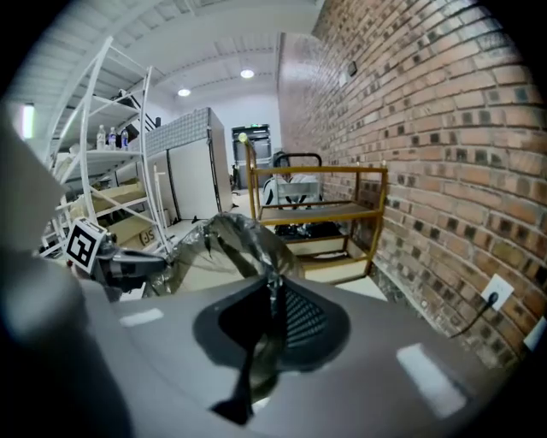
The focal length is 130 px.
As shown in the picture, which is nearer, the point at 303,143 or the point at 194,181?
the point at 194,181

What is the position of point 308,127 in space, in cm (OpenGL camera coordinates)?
(48.5, 127.6, -165.6)

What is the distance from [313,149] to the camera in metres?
1.625

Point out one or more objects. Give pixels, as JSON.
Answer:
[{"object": "billowing bag", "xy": [226, 236]}]

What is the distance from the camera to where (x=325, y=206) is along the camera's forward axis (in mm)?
742

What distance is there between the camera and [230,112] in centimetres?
438.2

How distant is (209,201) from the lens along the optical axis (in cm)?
192.4

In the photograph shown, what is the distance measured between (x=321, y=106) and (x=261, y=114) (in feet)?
14.868

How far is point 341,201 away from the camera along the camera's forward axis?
32.10 inches

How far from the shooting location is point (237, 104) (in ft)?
14.031

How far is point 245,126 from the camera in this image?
15.200 ft

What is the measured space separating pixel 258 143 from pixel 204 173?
13.138 feet

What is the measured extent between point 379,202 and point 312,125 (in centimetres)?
143.8

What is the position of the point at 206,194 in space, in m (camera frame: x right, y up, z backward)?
(-1.102, 0.307, -1.891)

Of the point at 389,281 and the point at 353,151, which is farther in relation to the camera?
the point at 353,151

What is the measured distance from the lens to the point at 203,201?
1931 millimetres

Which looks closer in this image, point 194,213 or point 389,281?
point 389,281

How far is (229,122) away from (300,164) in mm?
4230
